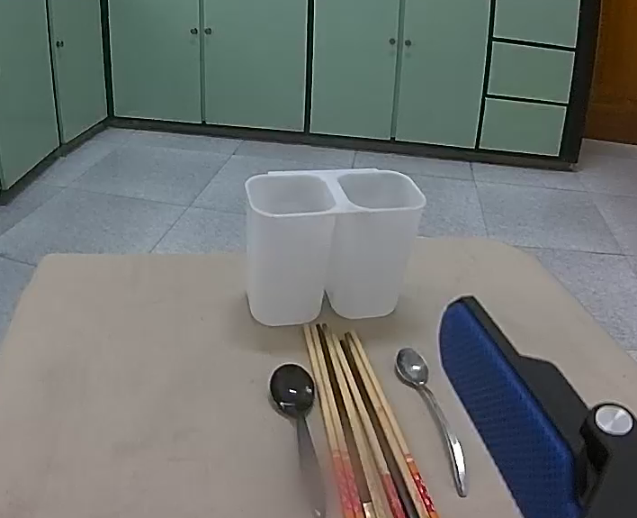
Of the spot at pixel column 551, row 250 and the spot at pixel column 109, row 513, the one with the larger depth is the spot at pixel column 551, row 250.
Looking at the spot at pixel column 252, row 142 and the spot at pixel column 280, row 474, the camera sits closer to the spot at pixel column 280, row 474.
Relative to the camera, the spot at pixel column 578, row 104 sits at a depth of 2.1 m.
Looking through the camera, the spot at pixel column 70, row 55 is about 1.9 m away.
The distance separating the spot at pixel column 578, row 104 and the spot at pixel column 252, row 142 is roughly 1.4 m.
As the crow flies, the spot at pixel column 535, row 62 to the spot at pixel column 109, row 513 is 2.2 m.
